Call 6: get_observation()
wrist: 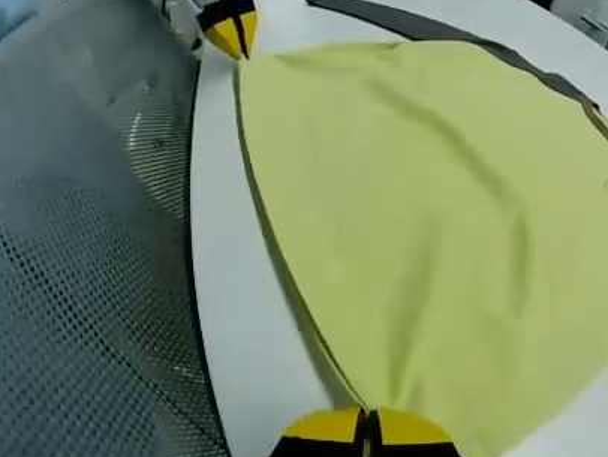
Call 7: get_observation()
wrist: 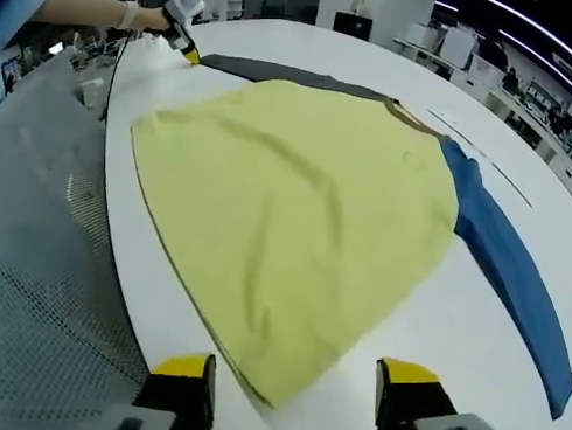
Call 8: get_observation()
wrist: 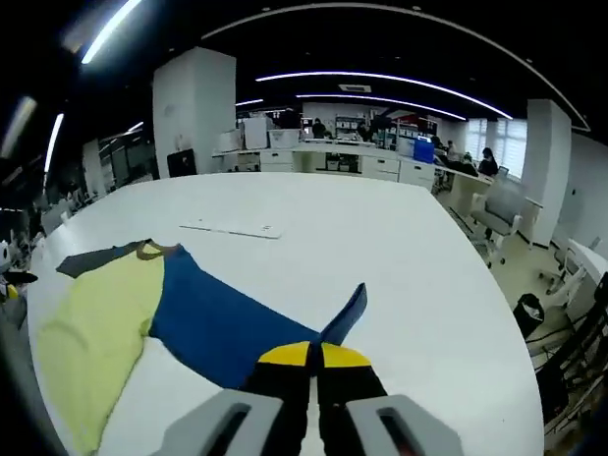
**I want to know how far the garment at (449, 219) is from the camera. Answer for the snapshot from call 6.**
~6.4 in

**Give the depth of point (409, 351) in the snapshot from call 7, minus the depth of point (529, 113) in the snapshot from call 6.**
-3.4 in

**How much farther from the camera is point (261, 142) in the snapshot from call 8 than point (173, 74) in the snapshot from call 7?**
73.3 in

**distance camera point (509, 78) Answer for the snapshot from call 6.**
~10.1 in

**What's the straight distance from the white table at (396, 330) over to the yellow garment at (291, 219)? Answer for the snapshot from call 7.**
~4.5 in

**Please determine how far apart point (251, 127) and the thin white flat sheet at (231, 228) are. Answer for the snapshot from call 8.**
~85.8 in

